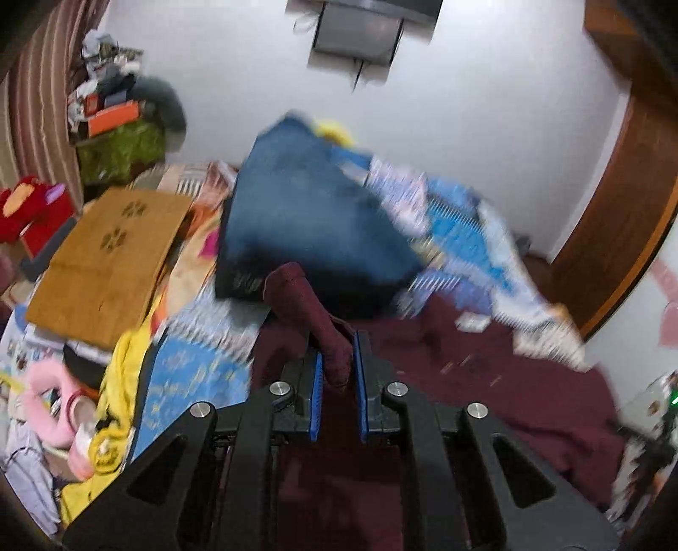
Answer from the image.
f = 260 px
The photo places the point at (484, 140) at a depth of 1275 mm.
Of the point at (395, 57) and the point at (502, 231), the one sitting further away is the point at (395, 57).
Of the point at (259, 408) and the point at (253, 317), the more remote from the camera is the point at (253, 317).
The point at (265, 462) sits 47 mm from the camera.
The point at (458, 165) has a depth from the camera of 1418 mm.
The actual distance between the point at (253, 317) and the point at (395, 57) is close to 1423 mm.
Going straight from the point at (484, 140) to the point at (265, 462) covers 1762 mm.
